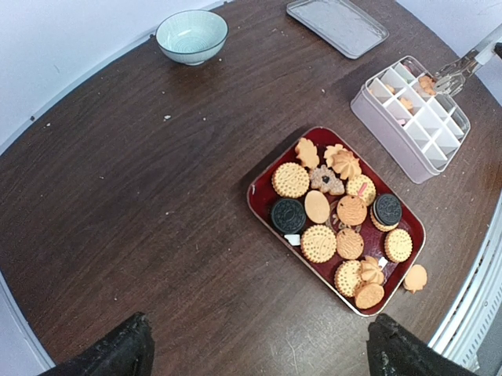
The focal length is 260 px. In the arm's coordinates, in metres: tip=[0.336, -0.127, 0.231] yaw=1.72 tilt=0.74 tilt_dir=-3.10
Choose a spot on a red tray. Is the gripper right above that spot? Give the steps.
Red tray: pixel (262, 196)
Spot straight below the gripper: (241, 296)
Error right in the picture ≈ 0.024 m
Error up in the picture ≈ 0.126 m
Picture right, in the arm's axes = (cos(yaw), sin(yaw)) = (cos(1.72), sin(1.72)) = (-0.149, 0.989)
Picture up, in the arm's axes = (-sin(yaw), cos(yaw)) = (-0.989, -0.149)
Move = error right × picture right + error up × picture up = 0.024 × (-0.149, 0.989) + 0.126 × (-0.989, -0.149) = (-0.128, 0.005) m
Target = tip + move = (0.336, -0.127) + (-0.128, 0.005) = (0.208, -0.122) m
Distance to move = √((-0.128)² + 0.005²) = 0.128 m
Lined up (within 0.02 m)? 0.128 ≥ 0.02, so no
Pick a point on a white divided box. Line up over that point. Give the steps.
White divided box: pixel (429, 133)
Spot straight below the gripper: (241, 296)
Error right in the picture ≈ 0.300 m
Error up in the picture ≈ 0.236 m
Picture right, in the arm's axes = (cos(yaw), sin(yaw)) = (cos(1.72), sin(1.72)) = (-0.149, 0.989)
Picture up, in the arm's axes = (-sin(yaw), cos(yaw)) = (-0.989, -0.149)
Move = error right × picture right + error up × picture up = 0.300 × (-0.149, 0.989) + 0.236 × (-0.989, -0.149) = (-0.278, 0.262) m
Target = tip + move = (0.336, -0.127) + (-0.278, 0.262) = (0.058, 0.135) m
Distance to move = √((-0.278)² + 0.262²) = 0.382 m
Lined up to begin with (within 0.02 m)? 0.382 ≥ 0.02, so no
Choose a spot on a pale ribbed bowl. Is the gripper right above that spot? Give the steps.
Pale ribbed bowl: pixel (192, 35)
Spot straight below the gripper: (241, 296)
Error right in the picture ≈ -0.096 m
Error up in the picture ≈ 0.391 m
Picture right, in the arm's axes = (cos(yaw), sin(yaw)) = (cos(1.72), sin(1.72)) = (-0.149, 0.989)
Picture up, in the arm's axes = (-sin(yaw), cos(yaw)) = (-0.989, -0.149)
Move = error right × picture right + error up × picture up = -0.096 × (-0.149, 0.989) + 0.391 × (-0.989, -0.149) = (-0.372, -0.153) m
Target = tip + move = (0.336, -0.127) + (-0.372, -0.153) = (-0.036, -0.280) m
Distance to move = √((-0.372)² + (-0.153)²) = 0.402 m
Lined up (within 0.02 m)? 0.402 ≥ 0.02, so no
